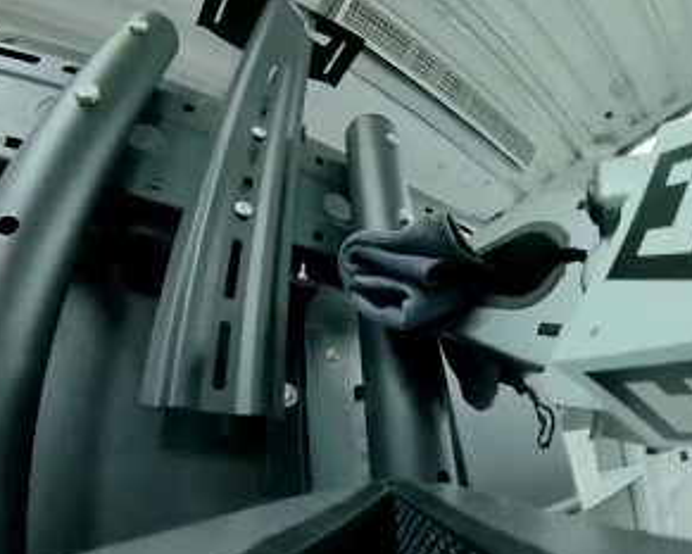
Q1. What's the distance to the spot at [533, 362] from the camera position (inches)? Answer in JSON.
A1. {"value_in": 5.0}

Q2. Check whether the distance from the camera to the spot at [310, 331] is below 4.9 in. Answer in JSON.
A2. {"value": false}

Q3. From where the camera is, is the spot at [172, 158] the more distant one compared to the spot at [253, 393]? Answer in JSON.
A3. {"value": true}

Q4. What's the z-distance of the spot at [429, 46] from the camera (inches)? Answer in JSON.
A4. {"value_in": 51.6}

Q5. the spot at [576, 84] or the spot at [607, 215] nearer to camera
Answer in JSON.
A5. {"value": "spot at [607, 215]"}

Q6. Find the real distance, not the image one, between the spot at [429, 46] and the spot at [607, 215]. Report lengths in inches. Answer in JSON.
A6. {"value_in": 60.5}

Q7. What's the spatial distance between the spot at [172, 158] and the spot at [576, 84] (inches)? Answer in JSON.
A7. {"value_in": 81.9}

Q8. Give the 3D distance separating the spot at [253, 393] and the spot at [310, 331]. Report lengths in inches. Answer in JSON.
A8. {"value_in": 4.1}

